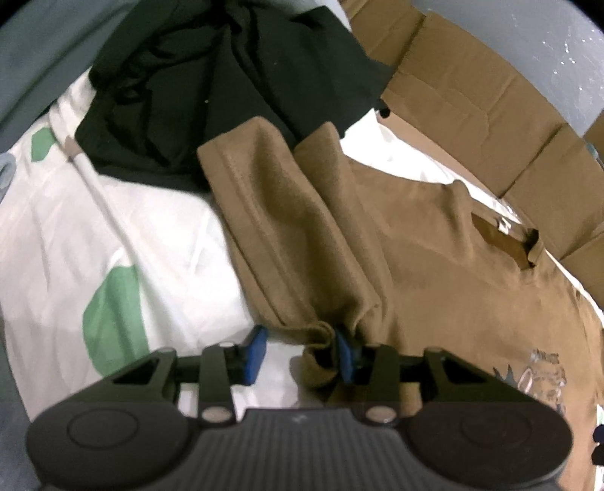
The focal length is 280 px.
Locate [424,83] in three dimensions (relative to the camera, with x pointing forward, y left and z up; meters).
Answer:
(0.372, -0.210, 0.302)

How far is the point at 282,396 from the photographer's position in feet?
0.441

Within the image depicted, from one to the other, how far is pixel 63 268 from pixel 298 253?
0.457 ft

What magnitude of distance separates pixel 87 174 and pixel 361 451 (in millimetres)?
212

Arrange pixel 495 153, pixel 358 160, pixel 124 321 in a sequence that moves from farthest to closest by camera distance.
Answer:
pixel 495 153 → pixel 358 160 → pixel 124 321

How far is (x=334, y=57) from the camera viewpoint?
0.190m

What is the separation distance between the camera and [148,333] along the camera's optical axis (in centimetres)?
12.9

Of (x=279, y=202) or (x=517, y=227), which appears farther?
(x=517, y=227)

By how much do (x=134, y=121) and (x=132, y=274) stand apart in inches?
4.58

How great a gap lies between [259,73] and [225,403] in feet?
0.685

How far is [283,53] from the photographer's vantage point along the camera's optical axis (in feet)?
0.576

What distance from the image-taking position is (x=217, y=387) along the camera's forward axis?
2.78 inches

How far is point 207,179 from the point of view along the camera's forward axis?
17.7 centimetres

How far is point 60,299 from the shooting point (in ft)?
0.374

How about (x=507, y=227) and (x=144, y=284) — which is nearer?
(x=144, y=284)

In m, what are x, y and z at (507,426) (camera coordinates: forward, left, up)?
(0.044, -0.049, -0.038)

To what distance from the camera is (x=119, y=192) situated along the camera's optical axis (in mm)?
157

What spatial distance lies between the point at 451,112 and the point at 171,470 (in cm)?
53.1

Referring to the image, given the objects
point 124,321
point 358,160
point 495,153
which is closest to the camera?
point 124,321

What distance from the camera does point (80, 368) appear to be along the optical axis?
105 millimetres

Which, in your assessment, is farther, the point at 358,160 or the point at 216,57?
the point at 358,160

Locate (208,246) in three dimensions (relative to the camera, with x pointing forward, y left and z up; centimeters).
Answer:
(16.6, 5.5, 1.1)

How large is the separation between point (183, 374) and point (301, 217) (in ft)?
0.321
